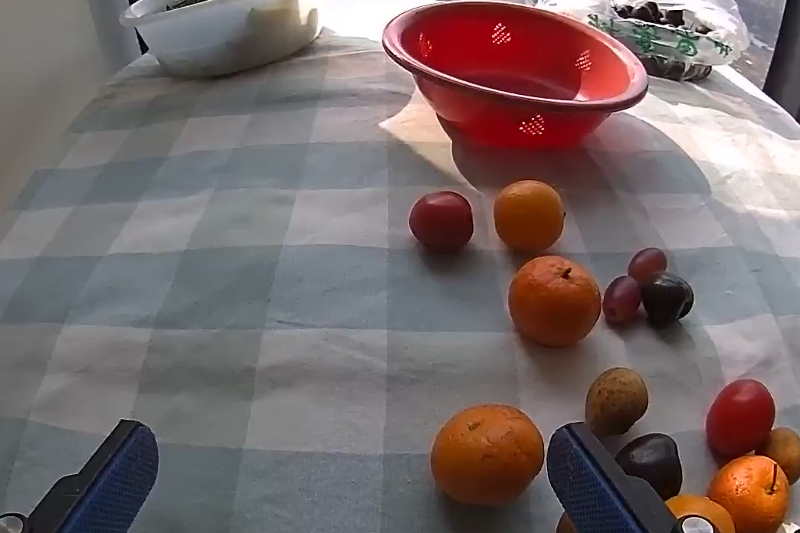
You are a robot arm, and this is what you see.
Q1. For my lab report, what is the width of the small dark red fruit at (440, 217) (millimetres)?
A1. 32

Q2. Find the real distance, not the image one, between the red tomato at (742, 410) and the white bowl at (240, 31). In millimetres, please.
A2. 443

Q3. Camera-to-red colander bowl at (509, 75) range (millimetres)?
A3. 370

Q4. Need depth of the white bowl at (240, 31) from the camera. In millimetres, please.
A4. 367

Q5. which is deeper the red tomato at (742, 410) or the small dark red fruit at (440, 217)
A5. small dark red fruit

